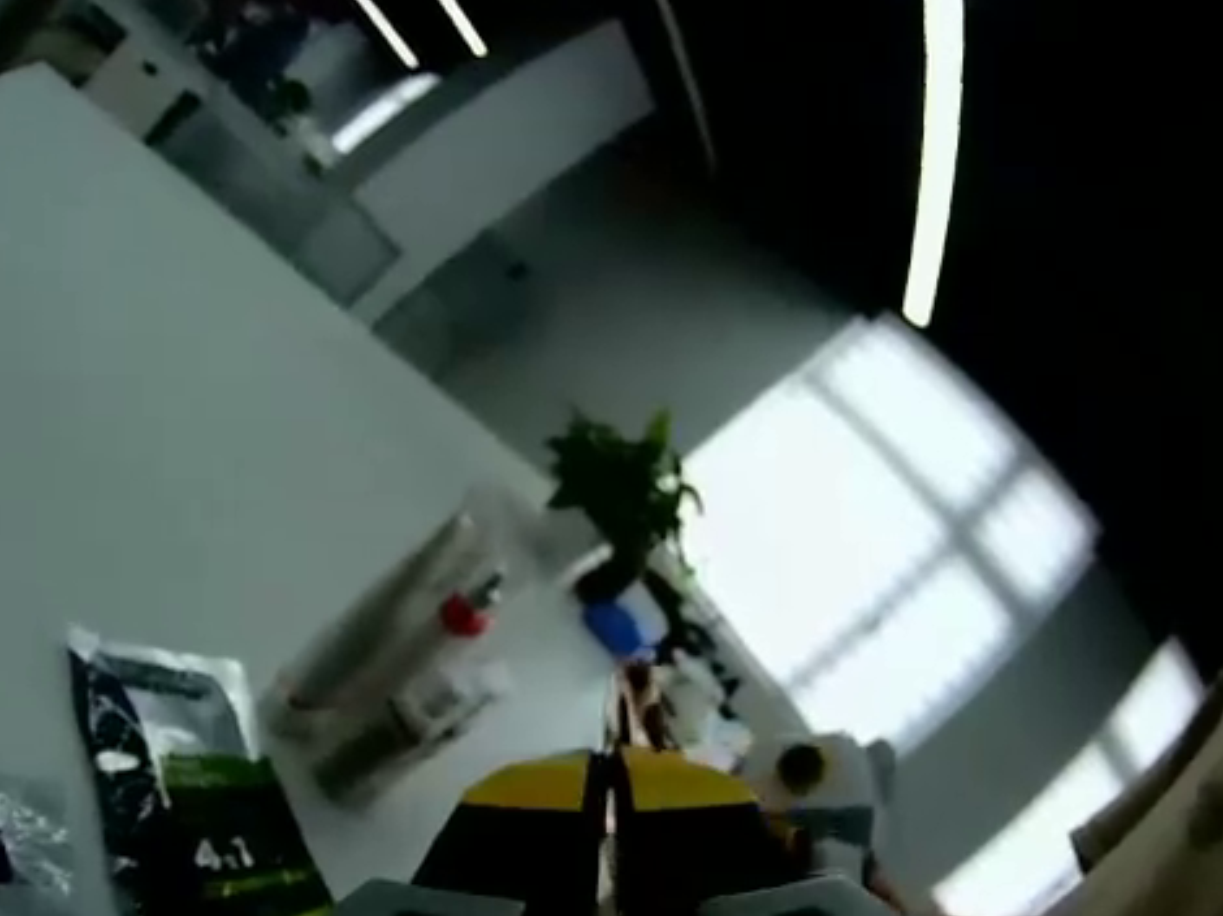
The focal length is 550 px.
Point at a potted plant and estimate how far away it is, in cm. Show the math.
Pixel: (631, 487)
Edge pixels: (600, 422), (645, 569)
Size in the image = √((645 - 600)² + (569 - 422)²) = 154 px
True size ≈ 32.5 cm
Distance = focal length · true size / size in the image = 550 · 32.5 / 154 = 116.1 cm
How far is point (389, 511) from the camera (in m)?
0.624
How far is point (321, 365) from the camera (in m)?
0.735
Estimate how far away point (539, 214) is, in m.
3.248
